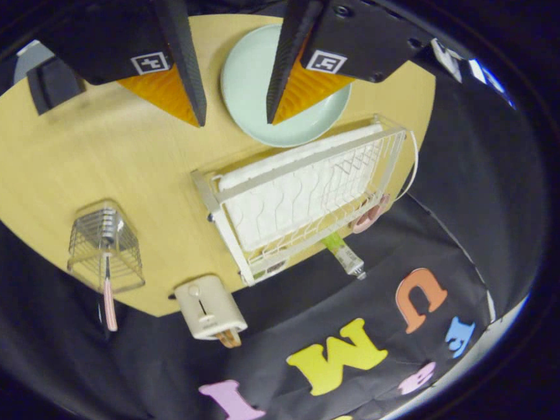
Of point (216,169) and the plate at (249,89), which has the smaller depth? The plate at (249,89)
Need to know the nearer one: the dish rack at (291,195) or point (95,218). Point (95,218)
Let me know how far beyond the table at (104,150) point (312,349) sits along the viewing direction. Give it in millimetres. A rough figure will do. 460mm
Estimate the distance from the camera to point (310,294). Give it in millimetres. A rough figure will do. 780mm
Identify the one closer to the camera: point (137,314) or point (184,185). Point (184,185)
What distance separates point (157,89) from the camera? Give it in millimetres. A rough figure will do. 75mm
